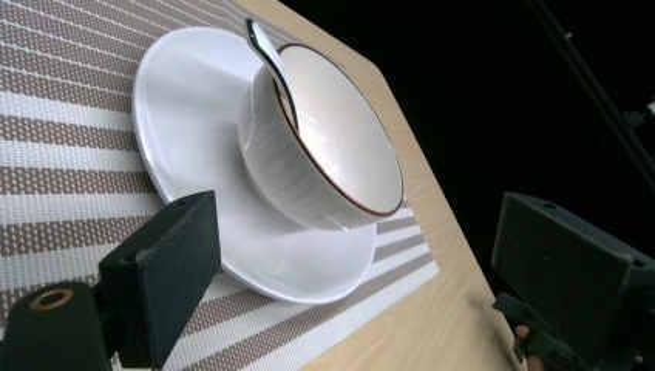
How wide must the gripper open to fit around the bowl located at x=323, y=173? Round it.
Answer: 10 centimeters
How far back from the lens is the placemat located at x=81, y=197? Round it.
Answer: 14 centimeters
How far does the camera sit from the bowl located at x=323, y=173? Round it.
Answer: 15 centimeters
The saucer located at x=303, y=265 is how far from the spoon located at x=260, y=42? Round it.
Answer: 13 centimeters
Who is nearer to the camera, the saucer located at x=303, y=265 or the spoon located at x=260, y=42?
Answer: the spoon
